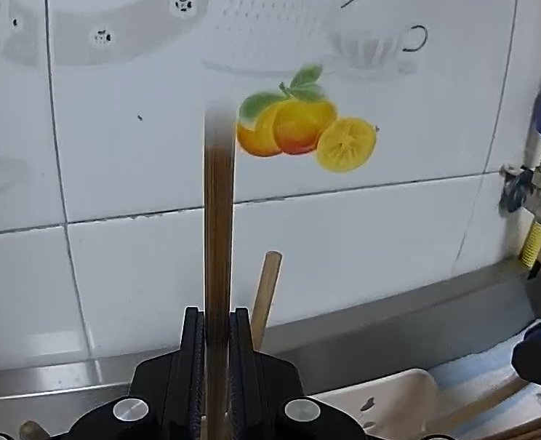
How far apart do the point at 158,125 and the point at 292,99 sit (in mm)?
79

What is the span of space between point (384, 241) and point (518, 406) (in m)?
0.266

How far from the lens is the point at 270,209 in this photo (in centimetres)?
28.6

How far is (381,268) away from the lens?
0.361 meters

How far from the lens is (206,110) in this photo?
0.234 m

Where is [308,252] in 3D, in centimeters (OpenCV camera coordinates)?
(2.7, 2.3, 31.8)

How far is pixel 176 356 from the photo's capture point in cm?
9.9

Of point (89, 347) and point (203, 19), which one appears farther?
point (89, 347)

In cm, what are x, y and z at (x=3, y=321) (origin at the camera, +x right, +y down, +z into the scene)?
(-16.8, 6.6, 24.4)

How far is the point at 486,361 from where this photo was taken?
0.465 meters

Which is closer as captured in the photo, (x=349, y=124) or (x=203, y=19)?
(x=203, y=19)

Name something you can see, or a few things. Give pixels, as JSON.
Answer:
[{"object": "brown wooden chopstick", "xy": [216, 234]}]

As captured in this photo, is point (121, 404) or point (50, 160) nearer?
point (121, 404)

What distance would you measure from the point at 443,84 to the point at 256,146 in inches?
5.87

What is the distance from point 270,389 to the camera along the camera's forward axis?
8.9 cm

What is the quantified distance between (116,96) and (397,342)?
1.012 feet

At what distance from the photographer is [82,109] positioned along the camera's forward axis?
0.678 feet

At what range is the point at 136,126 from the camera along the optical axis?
0.733 feet
